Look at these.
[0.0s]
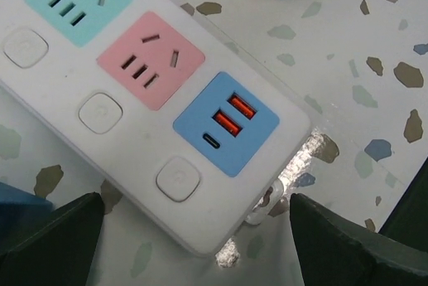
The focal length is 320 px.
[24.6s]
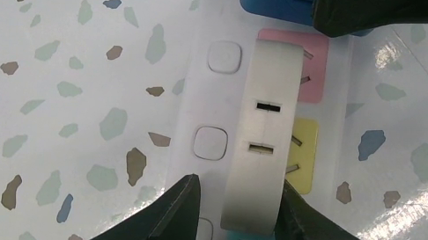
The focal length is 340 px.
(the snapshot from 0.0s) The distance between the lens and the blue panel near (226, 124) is 135 millimetres.
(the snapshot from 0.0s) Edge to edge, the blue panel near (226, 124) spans 34 millimetres.
